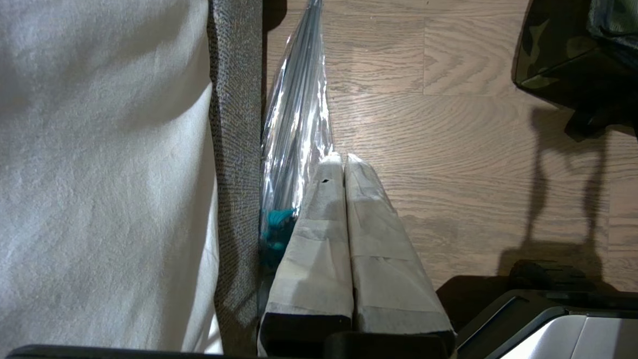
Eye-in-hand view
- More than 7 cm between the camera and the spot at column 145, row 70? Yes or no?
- yes
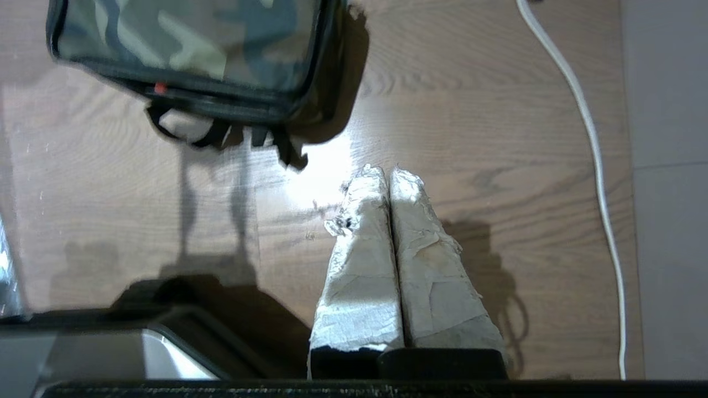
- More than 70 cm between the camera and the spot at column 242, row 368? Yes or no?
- no
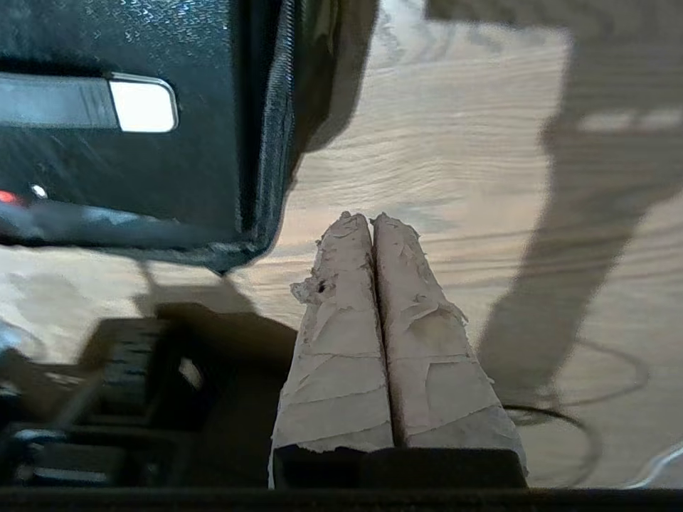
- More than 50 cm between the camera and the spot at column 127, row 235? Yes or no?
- no
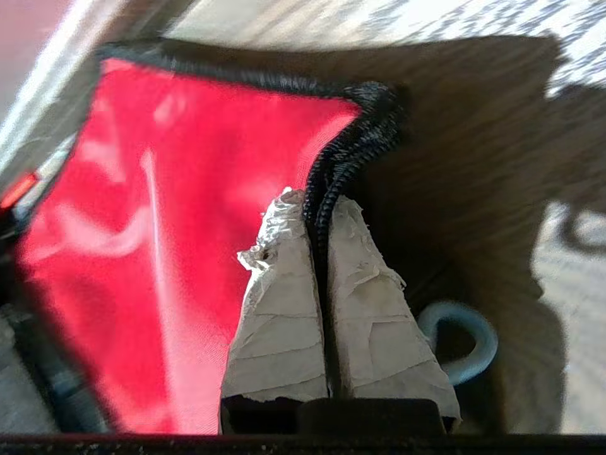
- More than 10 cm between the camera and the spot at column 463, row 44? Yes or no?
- yes
